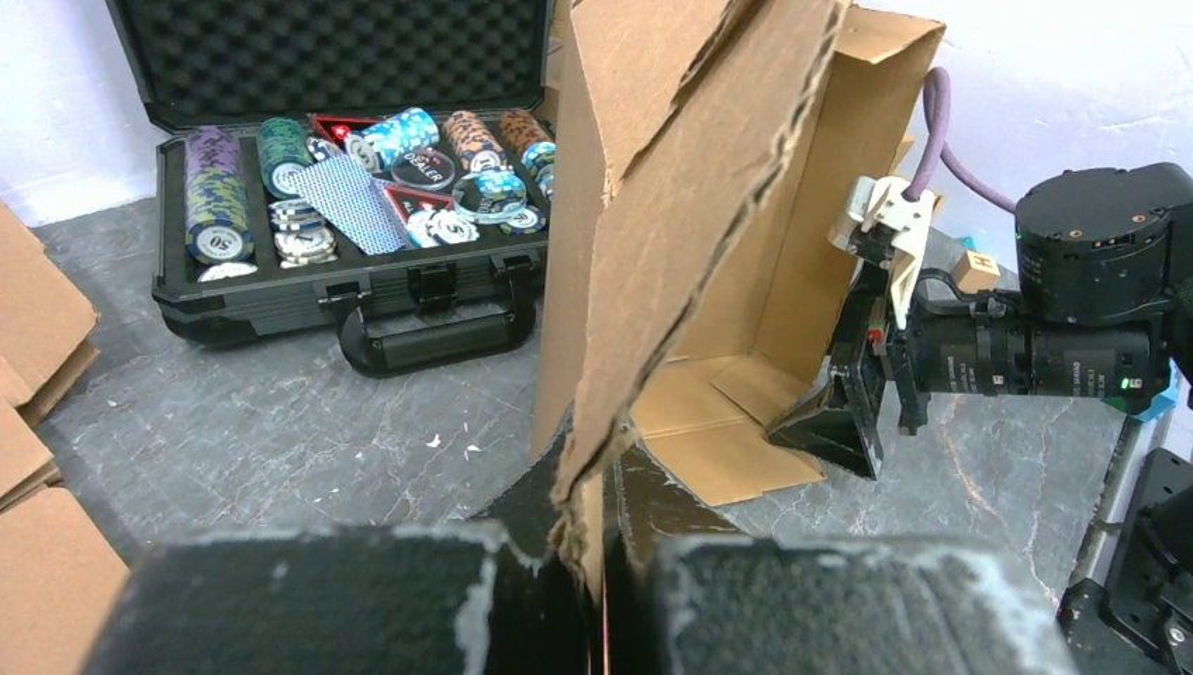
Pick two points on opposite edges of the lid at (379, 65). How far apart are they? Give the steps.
True size ≈ 33.0 cm
Endpoints: (131, 65), (545, 65)
Size in the image = 545 − 131 = 414 px
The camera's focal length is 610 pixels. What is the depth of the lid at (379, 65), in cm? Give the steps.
Depth = focal length × true size / size in the image = 610 × 33.0 / 414 = 48.6 cm
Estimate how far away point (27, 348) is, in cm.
34.6
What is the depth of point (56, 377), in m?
0.35
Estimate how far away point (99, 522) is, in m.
0.32
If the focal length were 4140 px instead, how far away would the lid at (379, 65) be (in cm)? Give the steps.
Depth = focal length × true size / size in the image = 4140 × 33.0 / 414 = 330.0 cm
